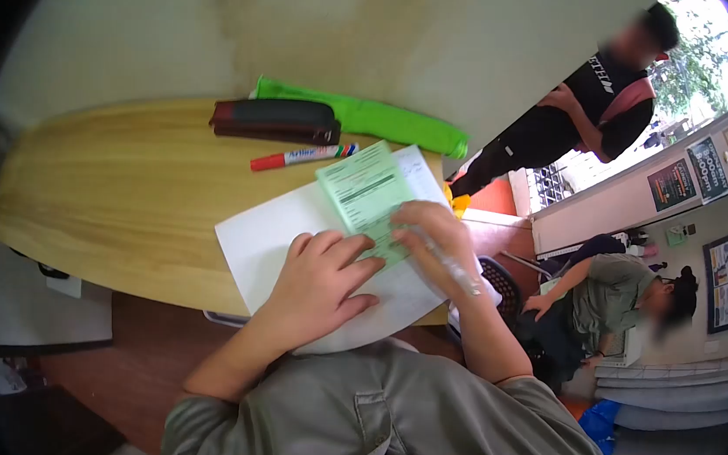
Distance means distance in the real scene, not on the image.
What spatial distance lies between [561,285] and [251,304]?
1237 millimetres

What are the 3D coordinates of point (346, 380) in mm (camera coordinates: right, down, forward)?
(-18, 145, 226)

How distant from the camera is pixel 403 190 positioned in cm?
35.1

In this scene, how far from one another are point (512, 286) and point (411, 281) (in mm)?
1003

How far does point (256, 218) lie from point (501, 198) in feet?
6.240

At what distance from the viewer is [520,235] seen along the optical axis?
1.635 metres

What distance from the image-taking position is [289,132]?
12.92 inches

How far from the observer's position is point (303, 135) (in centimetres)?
33.4

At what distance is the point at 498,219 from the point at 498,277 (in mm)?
675

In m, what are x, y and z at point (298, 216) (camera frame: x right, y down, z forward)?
(-0.077, -0.013, 0.309)

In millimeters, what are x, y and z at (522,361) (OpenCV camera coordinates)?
(213, 182, 284)

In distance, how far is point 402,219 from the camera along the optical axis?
0.291m

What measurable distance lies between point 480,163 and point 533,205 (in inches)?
36.23

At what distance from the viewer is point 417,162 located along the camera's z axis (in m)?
0.374

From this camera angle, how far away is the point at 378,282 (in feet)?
1.012

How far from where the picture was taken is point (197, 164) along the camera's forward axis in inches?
11.42

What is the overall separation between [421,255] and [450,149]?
20.1 cm

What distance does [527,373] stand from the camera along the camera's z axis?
0.287 metres
